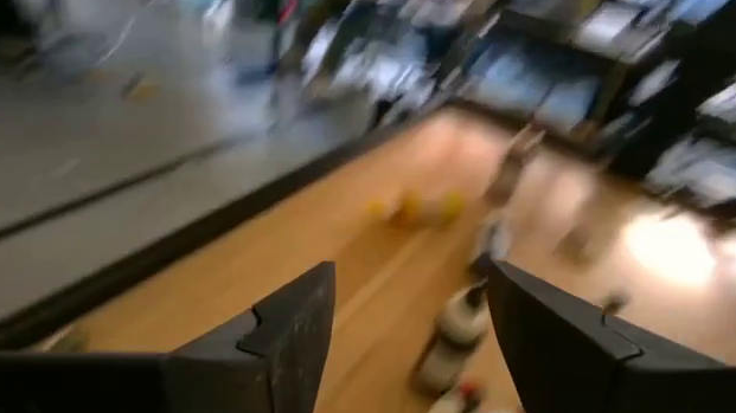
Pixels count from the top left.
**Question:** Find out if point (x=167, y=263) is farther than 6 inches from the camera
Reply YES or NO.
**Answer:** YES.

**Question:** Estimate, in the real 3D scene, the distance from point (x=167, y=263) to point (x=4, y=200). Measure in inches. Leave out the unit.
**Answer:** 64.3

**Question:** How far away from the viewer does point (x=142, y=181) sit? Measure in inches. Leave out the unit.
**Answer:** 66.5

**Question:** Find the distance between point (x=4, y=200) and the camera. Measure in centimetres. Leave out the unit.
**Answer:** 145.3

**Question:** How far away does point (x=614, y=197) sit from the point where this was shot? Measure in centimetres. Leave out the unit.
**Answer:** 60.5

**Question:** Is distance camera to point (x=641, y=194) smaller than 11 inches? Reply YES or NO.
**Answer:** NO.

